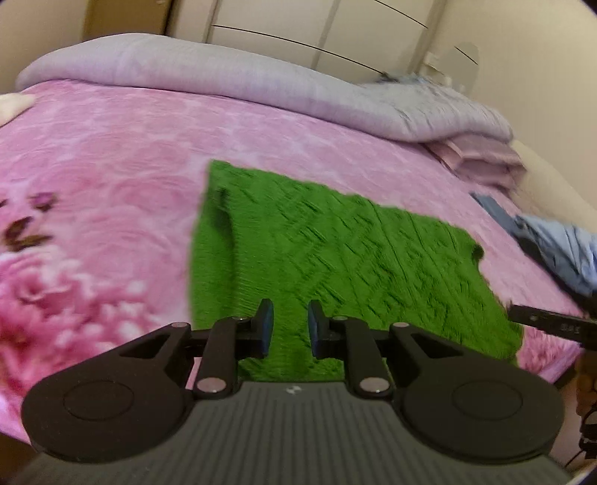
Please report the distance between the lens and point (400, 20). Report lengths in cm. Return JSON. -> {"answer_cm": 169.3}
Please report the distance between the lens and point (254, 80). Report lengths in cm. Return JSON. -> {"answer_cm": 71.1}
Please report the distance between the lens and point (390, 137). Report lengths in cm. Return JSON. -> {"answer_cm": 87.9}
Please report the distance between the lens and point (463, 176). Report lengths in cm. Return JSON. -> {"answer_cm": 90.9}
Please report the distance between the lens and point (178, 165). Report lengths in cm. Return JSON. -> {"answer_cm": 37.1}
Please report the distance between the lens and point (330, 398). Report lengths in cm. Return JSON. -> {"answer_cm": 5.6}
